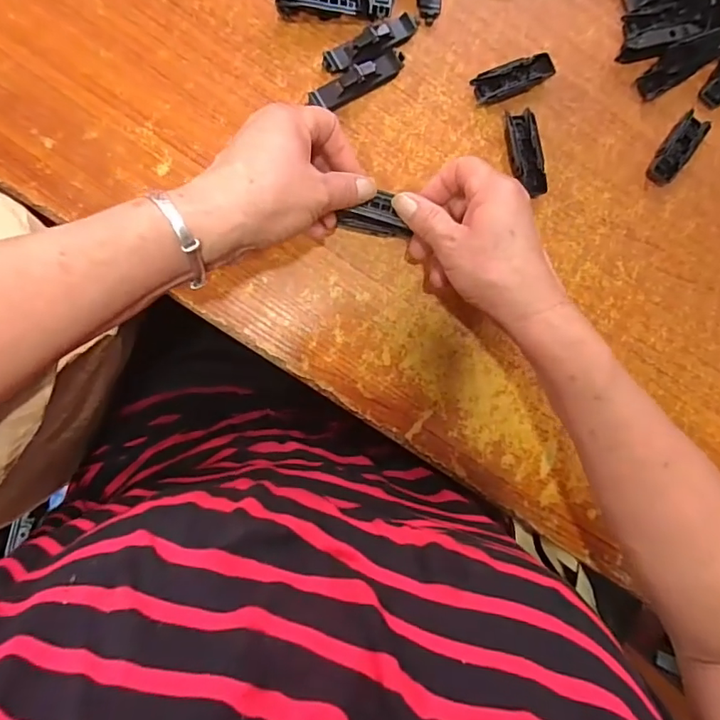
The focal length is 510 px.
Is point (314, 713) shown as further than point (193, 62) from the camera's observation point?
No

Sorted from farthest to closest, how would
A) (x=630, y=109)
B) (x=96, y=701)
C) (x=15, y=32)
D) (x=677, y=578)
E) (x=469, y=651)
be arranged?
(x=630, y=109)
(x=15, y=32)
(x=677, y=578)
(x=469, y=651)
(x=96, y=701)

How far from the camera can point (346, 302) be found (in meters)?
0.374

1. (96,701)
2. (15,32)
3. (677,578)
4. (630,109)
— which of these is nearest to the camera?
(96,701)

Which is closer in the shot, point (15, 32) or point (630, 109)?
point (15, 32)

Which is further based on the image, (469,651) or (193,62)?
(193,62)

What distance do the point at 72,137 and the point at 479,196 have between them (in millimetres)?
284

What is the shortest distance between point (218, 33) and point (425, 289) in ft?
0.801

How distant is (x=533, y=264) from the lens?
0.947 ft

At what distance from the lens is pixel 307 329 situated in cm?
37.1

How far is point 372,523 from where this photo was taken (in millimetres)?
260

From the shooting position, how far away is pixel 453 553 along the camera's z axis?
246 mm

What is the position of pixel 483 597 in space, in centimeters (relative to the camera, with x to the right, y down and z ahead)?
(5.3, 10.0, 23.1)

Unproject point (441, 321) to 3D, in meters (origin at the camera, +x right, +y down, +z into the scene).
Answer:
(0.062, -0.031, 0.381)

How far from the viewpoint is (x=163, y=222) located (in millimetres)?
236

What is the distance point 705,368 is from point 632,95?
22.8 cm

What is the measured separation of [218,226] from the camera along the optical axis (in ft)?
0.823

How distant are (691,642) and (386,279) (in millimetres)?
280

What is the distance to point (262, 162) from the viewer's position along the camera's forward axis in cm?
26.2

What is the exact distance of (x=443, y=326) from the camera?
1.252ft

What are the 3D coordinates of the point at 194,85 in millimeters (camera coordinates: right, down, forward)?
(-120, -201, 354)

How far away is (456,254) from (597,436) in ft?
0.435

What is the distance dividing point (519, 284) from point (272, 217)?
0.144 metres
